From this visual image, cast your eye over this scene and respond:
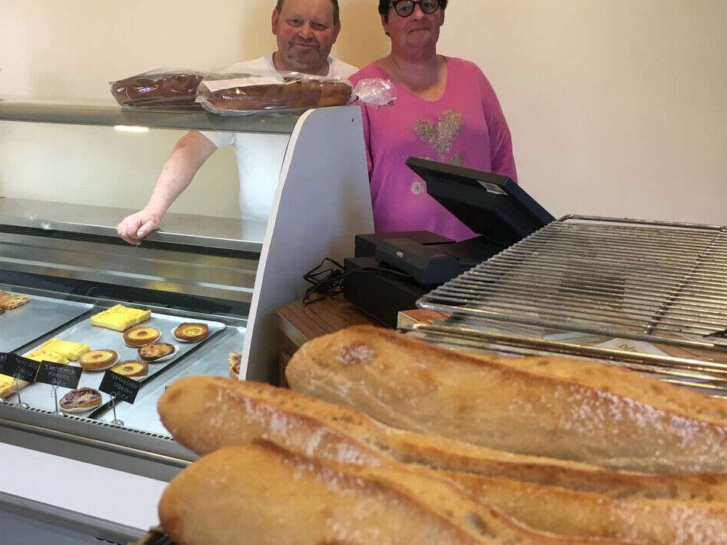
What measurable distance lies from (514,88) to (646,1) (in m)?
0.69

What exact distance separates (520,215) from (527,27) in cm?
235

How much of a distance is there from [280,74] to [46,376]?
45.4 inches

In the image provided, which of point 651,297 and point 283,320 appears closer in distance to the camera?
point 651,297

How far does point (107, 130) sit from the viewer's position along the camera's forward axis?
248 centimetres

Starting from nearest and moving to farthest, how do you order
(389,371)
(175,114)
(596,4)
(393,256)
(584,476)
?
(584,476), (389,371), (393,256), (175,114), (596,4)

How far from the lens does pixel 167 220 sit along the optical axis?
2503 mm

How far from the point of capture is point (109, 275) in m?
2.69

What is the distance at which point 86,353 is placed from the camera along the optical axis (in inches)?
97.0

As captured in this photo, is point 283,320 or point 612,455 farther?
point 283,320

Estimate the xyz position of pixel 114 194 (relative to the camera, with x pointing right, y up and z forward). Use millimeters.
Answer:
(-892, 279, 2587)

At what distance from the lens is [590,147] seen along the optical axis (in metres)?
3.77

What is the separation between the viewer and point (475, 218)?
5.72 ft

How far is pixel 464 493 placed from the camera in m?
0.55

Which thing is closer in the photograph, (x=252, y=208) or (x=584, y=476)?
(x=584, y=476)

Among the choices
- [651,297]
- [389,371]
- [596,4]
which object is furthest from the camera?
[596,4]

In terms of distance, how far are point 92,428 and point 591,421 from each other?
176 cm

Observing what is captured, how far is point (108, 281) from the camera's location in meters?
2.71

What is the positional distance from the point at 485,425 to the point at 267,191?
1720 mm

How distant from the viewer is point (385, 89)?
8.06 ft

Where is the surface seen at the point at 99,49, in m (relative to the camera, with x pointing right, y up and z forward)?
(-1.49, 1.25, 4.12)

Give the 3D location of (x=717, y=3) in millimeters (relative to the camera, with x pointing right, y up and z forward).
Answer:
(1592, 1208, 3449)

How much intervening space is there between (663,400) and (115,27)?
4037mm
